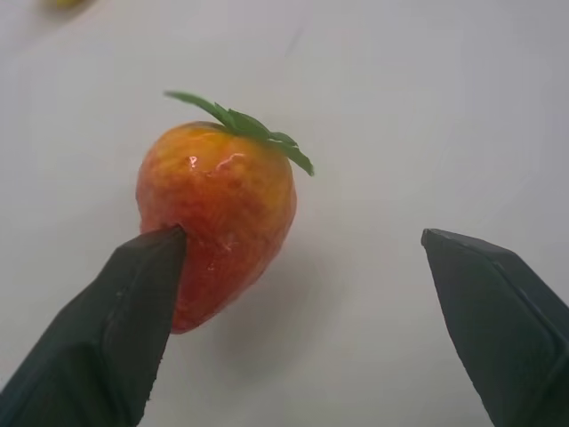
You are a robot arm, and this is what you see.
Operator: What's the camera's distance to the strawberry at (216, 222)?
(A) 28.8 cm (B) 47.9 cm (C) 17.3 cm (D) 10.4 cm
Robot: D
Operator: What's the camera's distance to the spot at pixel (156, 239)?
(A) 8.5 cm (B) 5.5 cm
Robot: A
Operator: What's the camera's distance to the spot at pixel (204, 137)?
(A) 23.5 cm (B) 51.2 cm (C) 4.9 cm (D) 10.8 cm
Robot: D
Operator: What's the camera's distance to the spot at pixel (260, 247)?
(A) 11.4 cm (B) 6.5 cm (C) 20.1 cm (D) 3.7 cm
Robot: A
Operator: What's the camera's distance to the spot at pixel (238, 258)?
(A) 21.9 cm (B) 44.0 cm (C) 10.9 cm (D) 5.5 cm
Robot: C
